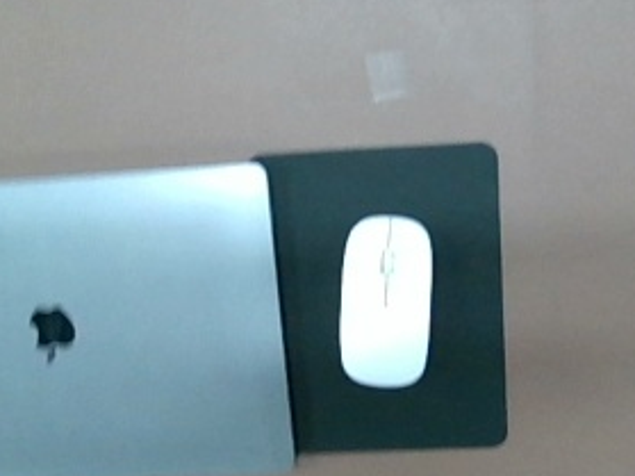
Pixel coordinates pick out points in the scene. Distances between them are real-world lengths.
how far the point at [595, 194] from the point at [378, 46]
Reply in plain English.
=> Around 17 cm.
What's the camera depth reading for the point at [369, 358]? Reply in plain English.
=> Depth: 58 cm.
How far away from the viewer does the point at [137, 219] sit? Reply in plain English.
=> About 58 cm from the camera.
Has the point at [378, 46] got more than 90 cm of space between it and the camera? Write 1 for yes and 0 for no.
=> 0
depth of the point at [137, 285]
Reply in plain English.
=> It's roughly 59 cm from the lens.
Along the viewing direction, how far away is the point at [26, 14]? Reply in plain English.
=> The camera is 58 cm from the point at [26, 14].
